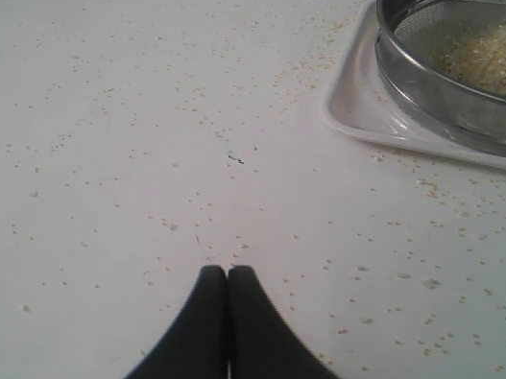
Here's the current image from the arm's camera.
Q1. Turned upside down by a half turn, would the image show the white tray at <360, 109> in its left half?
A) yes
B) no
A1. A

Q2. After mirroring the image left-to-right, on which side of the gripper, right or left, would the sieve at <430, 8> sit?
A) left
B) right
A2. A

